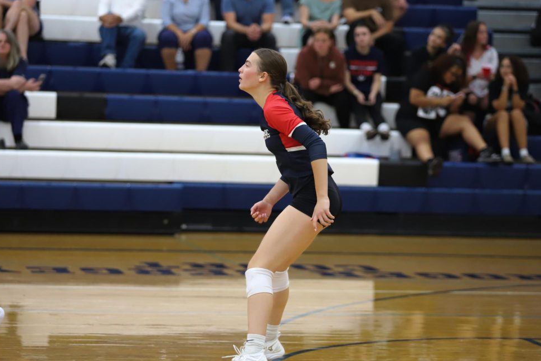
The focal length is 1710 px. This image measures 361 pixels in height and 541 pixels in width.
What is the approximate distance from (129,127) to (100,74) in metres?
1.23

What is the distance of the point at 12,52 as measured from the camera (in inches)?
637

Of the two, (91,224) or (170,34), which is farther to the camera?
(170,34)

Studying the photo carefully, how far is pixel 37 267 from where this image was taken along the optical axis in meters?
12.3

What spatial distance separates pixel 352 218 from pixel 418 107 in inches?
59.1

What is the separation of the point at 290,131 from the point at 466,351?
2.11 metres

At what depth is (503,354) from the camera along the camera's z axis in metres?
8.53

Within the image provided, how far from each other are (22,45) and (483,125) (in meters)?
5.00

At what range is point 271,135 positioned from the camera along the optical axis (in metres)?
7.30

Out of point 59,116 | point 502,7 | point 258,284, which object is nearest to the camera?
point 258,284

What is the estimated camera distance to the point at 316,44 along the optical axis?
1750cm

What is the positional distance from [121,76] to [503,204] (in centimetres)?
429

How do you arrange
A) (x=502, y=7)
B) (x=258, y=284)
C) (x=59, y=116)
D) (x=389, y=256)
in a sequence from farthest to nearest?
(x=502, y=7)
(x=59, y=116)
(x=389, y=256)
(x=258, y=284)

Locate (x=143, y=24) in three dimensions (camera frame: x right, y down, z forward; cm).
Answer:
(-146, -180, 1961)

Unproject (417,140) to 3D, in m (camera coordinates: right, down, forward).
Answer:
(1.51, -0.41, 17.49)

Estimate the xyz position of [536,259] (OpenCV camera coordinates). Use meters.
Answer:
(2.29, 0.69, 14.75)

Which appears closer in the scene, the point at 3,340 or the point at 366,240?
the point at 3,340

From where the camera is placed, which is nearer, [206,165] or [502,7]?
[206,165]

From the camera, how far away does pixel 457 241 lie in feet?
54.4

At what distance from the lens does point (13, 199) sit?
15448 mm

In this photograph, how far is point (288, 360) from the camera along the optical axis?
8002 millimetres

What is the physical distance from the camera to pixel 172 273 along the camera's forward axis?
12.3m

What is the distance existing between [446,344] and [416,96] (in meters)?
8.84
